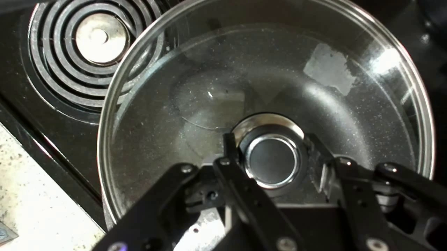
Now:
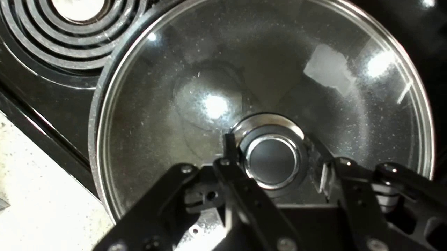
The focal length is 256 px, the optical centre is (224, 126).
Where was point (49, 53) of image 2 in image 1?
[71, 92]
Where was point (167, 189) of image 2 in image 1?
on the gripper
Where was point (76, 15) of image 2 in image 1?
[97, 58]
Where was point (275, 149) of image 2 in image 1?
moved
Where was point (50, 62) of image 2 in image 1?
[71, 100]
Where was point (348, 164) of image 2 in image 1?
on the gripper
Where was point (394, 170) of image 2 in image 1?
on the gripper
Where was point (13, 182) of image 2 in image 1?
[23, 213]
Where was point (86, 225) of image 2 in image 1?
out of view
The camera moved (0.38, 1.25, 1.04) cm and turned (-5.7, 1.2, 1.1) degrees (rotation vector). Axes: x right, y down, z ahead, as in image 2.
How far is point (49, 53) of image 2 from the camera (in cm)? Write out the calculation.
Match in image 1: (71, 92)
Lens distortion: small
Without the rotation = (71, 92) rotated by (5.7, -1.2, -1.1) degrees = (60, 68)
Disparity in y = 68 - 53 = 15 px
Pixels from centre = 68 - 126 = -58 px
Depth = (focal length * move down - pixels from centre * move ahead) / disparity = (256 * 1.25 - (-58) * 1.04) / 15 = (320 - (-60.32)) / 15 = 380.32 / 15 = 25.4 cm
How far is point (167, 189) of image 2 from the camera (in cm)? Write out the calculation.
Match in image 1: it moves with the camera, so can't triangulate
Estimated depth ~ 10.3 cm
